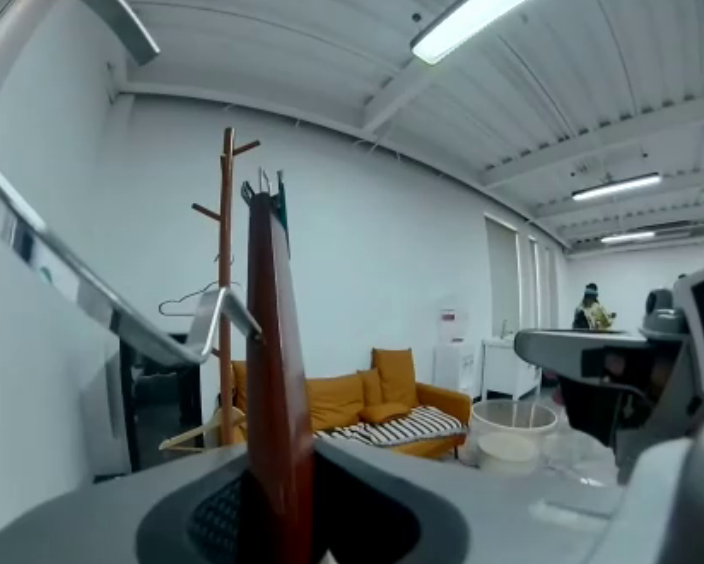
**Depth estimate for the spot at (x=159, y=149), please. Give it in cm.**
140.3 cm

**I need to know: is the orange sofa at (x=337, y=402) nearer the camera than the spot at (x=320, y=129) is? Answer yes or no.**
yes

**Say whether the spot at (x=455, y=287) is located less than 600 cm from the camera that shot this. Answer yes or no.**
yes

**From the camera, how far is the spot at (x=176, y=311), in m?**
1.357 m

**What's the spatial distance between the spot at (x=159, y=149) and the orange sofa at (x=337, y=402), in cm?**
218.7 cm

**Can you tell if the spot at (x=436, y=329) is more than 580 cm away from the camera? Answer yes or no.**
no

